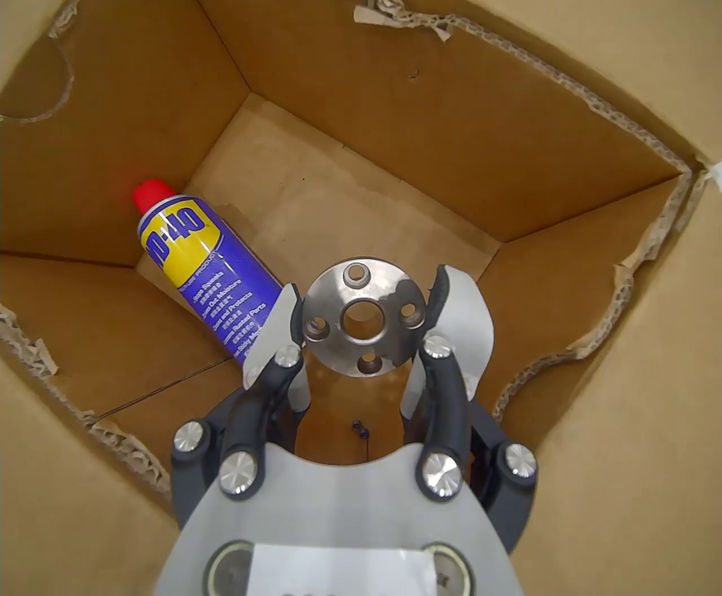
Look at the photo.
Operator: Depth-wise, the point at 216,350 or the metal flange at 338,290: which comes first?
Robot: The metal flange at 338,290
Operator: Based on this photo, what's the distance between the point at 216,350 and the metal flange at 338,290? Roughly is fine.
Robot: About 0.16m
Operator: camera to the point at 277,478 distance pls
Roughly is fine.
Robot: About 0.06m
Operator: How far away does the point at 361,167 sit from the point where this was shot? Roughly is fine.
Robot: About 0.25m
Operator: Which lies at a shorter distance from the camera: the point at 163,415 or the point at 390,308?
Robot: The point at 390,308
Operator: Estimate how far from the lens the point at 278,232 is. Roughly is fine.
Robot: About 0.26m
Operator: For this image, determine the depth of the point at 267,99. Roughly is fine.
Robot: About 0.26m
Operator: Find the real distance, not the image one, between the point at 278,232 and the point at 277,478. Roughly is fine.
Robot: About 0.23m
